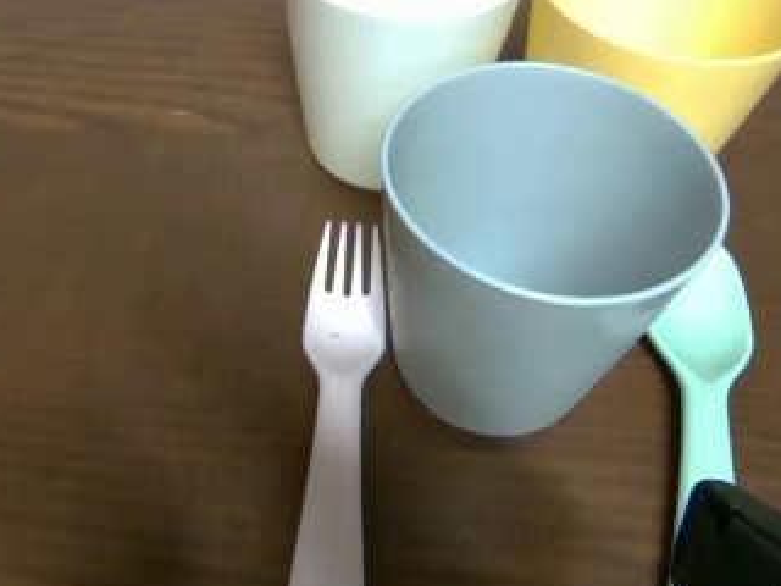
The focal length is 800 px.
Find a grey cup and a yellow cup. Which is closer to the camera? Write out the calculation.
Grey cup: pixel (555, 184), depth ~ 21.9 cm
Yellow cup: pixel (674, 10), depth ~ 25.8 cm
Comparison: 21.9 < 25.8
Closer: grey cup
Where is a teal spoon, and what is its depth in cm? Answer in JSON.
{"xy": [701, 330], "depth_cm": 23.7}
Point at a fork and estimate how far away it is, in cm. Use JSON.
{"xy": [342, 323], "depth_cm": 24.9}
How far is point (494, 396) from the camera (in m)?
0.203
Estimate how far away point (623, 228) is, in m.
0.207
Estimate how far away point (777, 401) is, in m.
0.235
